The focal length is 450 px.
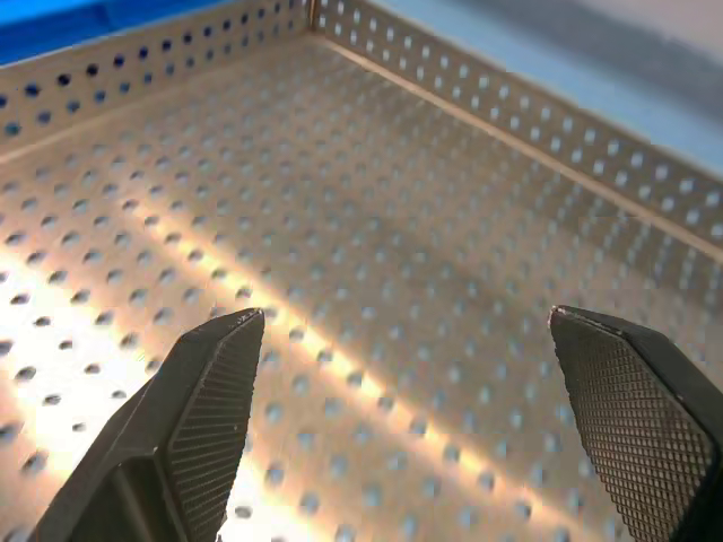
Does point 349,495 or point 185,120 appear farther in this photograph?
point 185,120

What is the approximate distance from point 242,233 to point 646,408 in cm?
25.0

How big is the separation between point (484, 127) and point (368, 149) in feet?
0.390

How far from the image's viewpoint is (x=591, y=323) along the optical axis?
0.286ft

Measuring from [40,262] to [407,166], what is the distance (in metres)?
0.254

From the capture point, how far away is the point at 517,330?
0.273m

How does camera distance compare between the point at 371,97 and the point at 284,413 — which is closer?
the point at 284,413

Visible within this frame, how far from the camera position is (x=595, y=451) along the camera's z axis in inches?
3.25

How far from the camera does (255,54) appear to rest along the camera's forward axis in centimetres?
40.8

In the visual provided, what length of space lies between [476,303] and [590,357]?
0.650 ft

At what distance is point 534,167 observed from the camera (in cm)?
37.9

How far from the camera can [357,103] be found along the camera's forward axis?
39.4 cm

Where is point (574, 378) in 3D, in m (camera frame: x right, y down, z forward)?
(0.046, 0.023, 0.092)

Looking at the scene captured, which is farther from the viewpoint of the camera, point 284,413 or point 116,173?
point 116,173

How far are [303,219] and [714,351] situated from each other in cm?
28.5

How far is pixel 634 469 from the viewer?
0.072 metres

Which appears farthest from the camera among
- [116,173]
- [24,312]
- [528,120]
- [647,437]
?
[528,120]

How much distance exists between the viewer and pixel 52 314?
232 millimetres

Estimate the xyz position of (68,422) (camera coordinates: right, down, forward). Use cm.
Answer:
(-13.0, 7.1, 20.2)

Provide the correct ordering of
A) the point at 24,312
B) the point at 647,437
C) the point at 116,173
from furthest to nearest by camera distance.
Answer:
the point at 116,173
the point at 24,312
the point at 647,437

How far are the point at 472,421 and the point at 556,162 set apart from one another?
0.851ft

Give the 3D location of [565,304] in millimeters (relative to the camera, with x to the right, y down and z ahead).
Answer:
(141, 24, 293)

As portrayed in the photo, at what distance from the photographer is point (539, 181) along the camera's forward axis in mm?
367
